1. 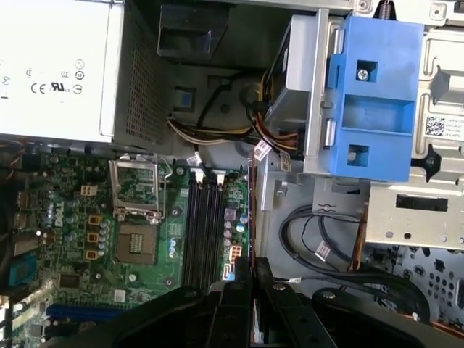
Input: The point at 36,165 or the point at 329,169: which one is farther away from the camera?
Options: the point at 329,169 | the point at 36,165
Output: the point at 36,165
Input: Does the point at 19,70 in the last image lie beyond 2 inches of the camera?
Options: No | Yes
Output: Yes
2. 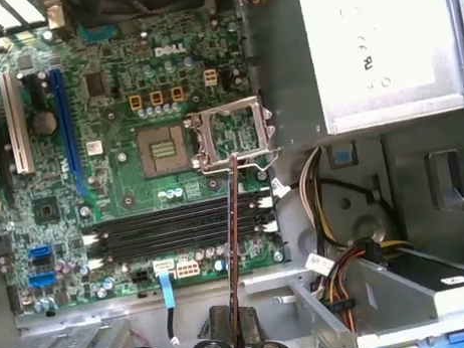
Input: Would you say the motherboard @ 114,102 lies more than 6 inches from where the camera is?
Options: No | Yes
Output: Yes
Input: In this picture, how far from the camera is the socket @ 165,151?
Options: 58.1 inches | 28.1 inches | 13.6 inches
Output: 13.6 inches
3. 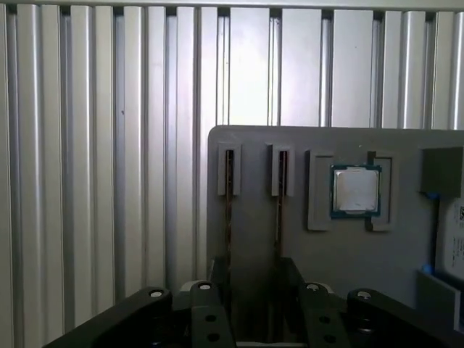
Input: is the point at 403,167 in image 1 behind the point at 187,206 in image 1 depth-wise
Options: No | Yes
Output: No
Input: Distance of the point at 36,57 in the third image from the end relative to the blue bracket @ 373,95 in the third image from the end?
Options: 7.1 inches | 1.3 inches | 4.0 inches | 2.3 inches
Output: 7.1 inches
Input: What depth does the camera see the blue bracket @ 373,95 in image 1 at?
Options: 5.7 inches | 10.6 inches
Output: 5.7 inches
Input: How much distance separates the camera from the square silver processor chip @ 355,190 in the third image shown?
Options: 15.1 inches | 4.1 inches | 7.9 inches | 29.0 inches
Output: 7.9 inches
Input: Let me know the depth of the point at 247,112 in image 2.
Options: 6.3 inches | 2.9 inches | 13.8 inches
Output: 13.8 inches
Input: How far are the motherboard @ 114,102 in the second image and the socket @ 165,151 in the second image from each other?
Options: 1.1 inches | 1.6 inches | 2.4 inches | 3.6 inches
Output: 2.4 inches
